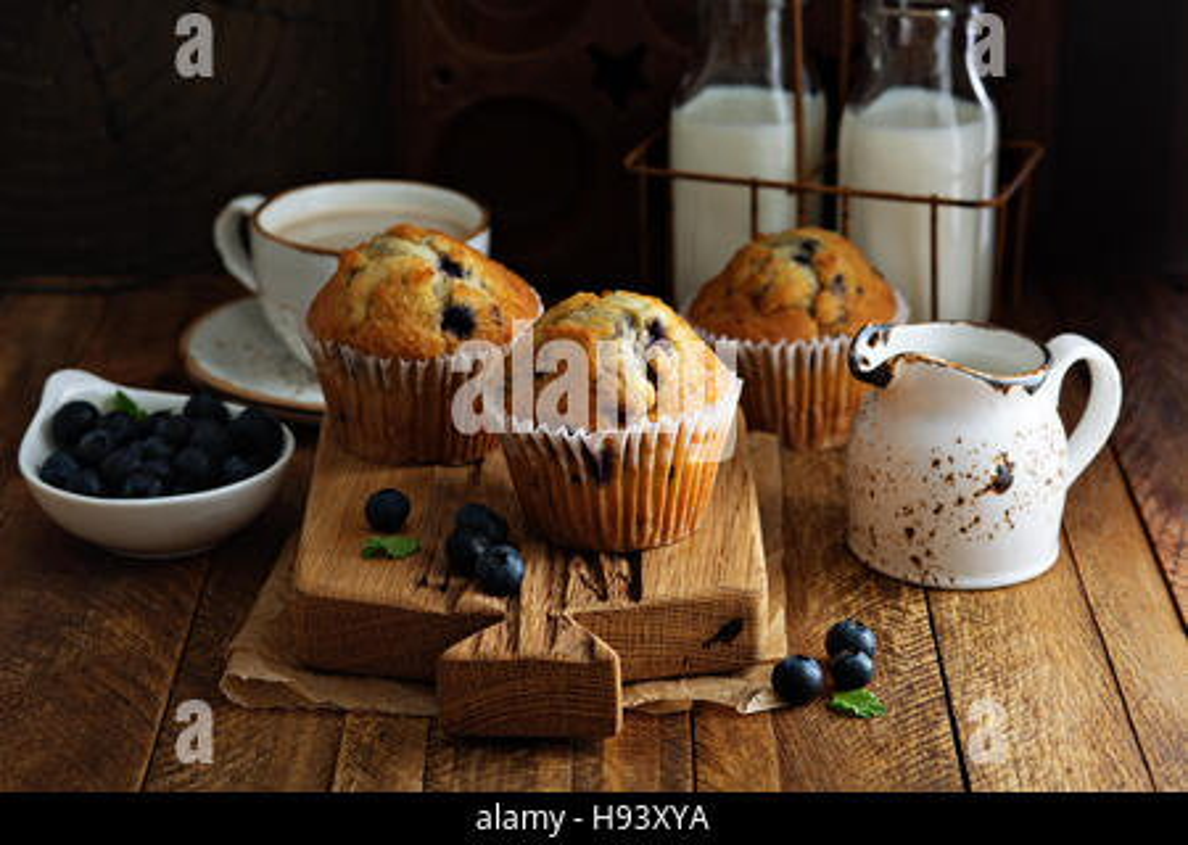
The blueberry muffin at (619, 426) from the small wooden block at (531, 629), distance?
7.2 cm.
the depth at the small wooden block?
72.6 cm.
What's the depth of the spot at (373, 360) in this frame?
81.4 cm.
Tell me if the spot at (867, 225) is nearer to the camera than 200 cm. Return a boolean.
True
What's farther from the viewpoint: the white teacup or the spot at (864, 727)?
The white teacup.
